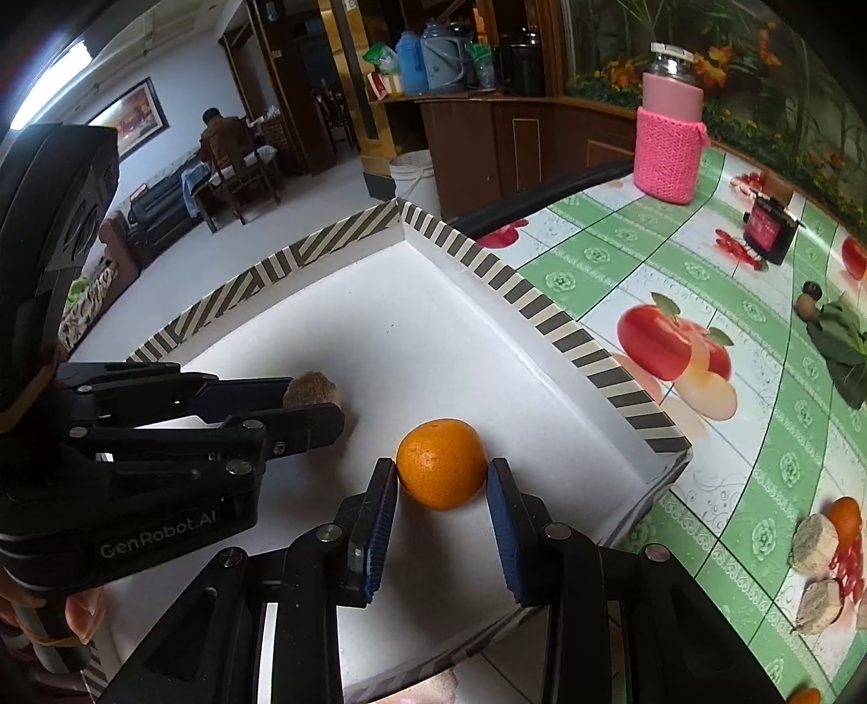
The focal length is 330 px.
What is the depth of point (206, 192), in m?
2.314
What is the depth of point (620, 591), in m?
0.061
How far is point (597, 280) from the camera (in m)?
0.200
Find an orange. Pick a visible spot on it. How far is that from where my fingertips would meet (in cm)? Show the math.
Where the fingertips would meet: pixel (439, 477), depth ≈ 12.9 cm
Orange: pixel (442, 463), depth ≈ 11.0 cm
Ahead = object depth - fingertip depth = 11.0 - 12.9 = -1.9 cm
Right of the fingertips ≈ 0.1 cm
Down from the fingertips ≈ -1.0 cm
Straight-line distance = sqrt(ahead^2 + right^2 + down^2) = sqrt((-1.9)^2 + 0.1^2 + (-1.0)^2) = 2.1 cm
